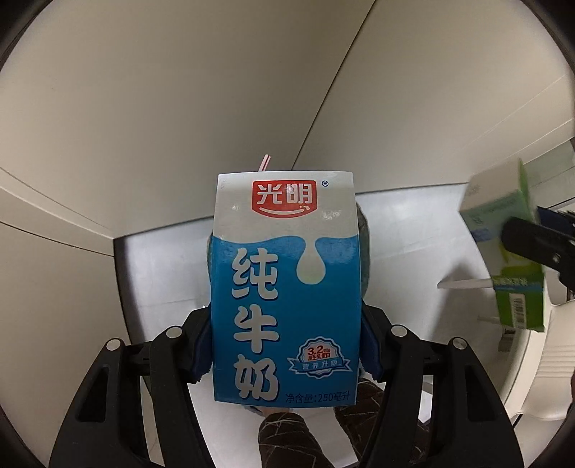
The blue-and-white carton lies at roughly 87 mm from the camera.
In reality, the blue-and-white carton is 61 mm wide.
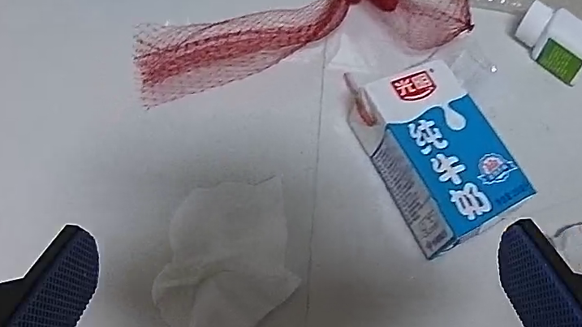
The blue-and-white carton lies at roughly 269 mm from the camera.
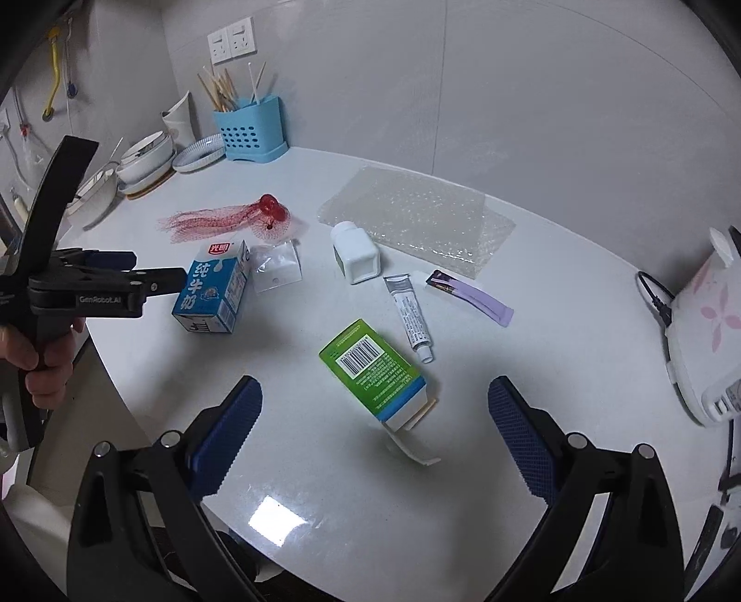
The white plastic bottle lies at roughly 292 mm from the camera.
